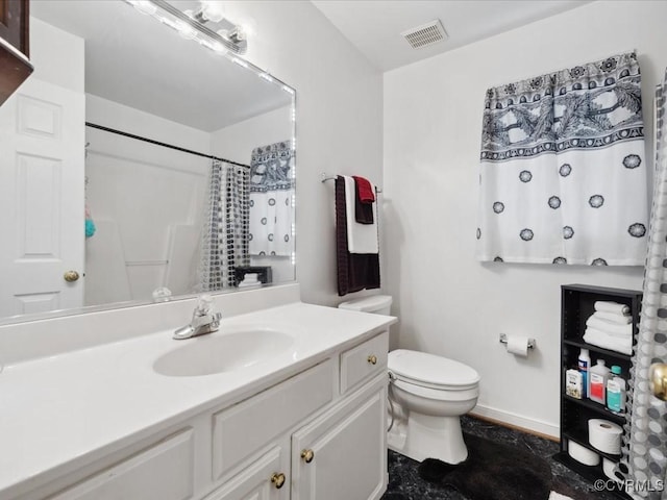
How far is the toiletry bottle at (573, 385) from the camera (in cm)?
158.1
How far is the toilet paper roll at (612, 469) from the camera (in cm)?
143.0
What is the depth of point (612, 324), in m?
1.49
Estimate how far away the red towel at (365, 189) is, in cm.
186.2
